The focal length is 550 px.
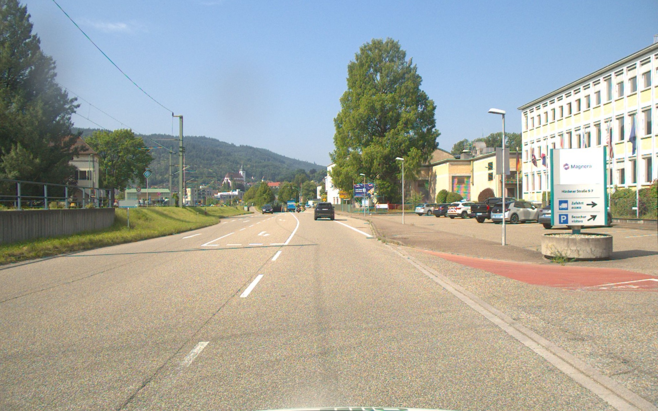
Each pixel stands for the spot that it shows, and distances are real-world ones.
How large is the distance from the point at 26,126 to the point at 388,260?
177ft

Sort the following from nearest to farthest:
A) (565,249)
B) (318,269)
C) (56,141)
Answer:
(318,269) → (565,249) → (56,141)

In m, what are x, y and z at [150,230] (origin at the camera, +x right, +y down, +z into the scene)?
(-9.87, 1.44, 29.63)

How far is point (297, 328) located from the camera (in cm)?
690

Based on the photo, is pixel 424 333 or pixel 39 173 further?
pixel 39 173

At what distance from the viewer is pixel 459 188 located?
76366mm

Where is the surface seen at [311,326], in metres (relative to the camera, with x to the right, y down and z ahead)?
(-0.29, 1.50, 6.99)

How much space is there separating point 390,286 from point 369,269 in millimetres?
2618

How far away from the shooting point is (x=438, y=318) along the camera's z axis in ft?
25.1

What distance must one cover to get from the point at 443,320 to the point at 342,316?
1374 mm

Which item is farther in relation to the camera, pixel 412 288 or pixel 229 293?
pixel 412 288

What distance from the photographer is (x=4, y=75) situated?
5796 centimetres

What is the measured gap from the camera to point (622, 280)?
10778 millimetres

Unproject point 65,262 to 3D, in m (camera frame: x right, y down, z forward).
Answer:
(-7.28, 1.56, 14.97)

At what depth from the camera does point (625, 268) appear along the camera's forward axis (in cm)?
1277

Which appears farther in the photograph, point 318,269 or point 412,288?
point 318,269

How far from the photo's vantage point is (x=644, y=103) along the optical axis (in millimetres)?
40466

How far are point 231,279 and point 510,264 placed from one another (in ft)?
23.3

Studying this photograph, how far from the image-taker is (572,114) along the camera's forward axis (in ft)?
169

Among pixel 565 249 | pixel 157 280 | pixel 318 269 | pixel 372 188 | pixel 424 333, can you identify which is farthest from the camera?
pixel 372 188

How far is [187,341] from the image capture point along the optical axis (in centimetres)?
613

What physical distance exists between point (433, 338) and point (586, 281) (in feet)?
18.7

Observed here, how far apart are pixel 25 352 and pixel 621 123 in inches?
1866
